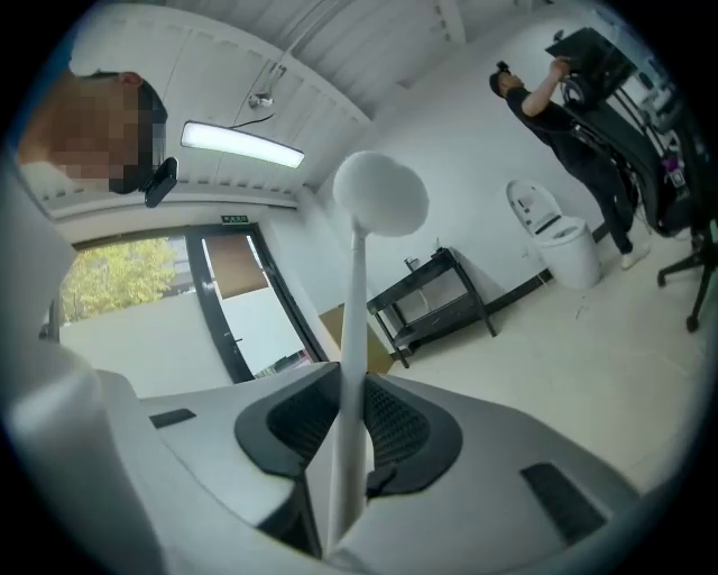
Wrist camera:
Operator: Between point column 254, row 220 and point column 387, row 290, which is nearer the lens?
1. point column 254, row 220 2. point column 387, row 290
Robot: 2.
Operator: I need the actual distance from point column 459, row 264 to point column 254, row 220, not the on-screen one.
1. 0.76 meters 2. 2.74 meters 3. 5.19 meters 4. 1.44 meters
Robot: 2.
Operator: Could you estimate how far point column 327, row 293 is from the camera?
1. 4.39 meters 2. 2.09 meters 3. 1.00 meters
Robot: 2.
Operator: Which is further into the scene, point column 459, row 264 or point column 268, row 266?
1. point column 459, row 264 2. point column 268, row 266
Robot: 2.
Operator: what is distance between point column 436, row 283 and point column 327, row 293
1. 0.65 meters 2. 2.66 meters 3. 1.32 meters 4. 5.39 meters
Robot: 3.
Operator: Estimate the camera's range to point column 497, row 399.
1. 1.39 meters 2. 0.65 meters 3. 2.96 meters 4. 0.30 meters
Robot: 2.
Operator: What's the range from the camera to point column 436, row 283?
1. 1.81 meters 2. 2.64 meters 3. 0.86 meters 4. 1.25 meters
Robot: 1.
